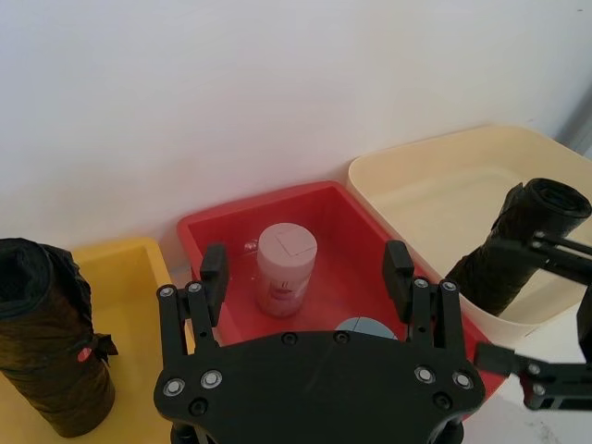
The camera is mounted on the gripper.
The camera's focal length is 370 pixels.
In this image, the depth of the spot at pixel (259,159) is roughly 350 millimetres.
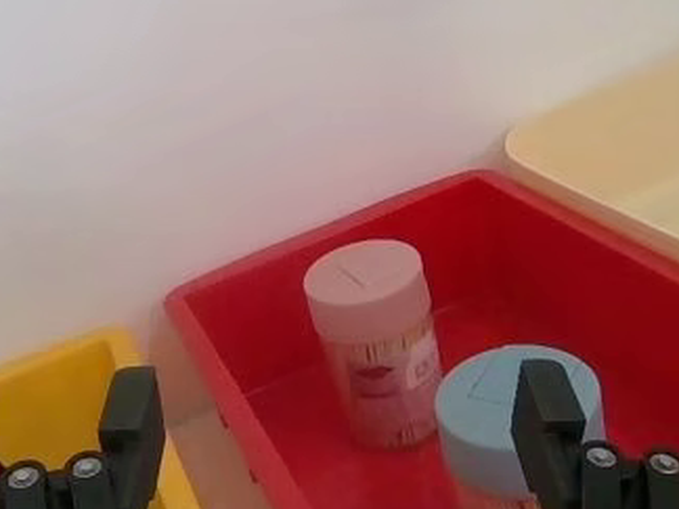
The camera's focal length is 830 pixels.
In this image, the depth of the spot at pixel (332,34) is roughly 398 millimetres.
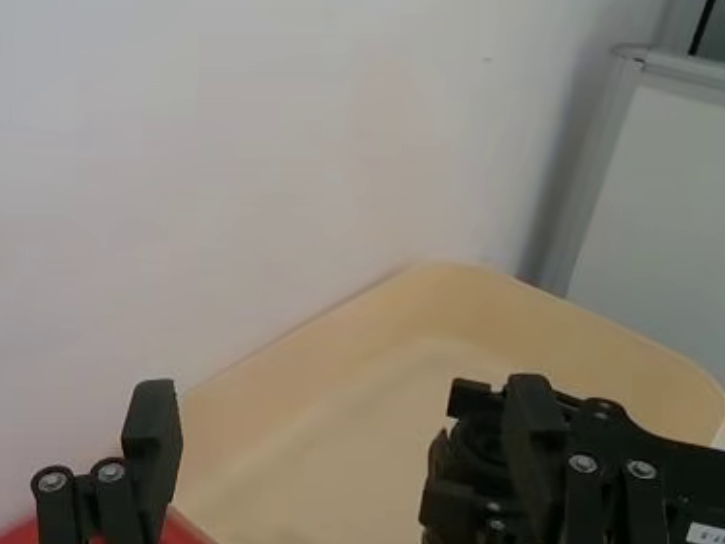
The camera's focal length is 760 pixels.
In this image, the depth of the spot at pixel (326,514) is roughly 470 millimetres.
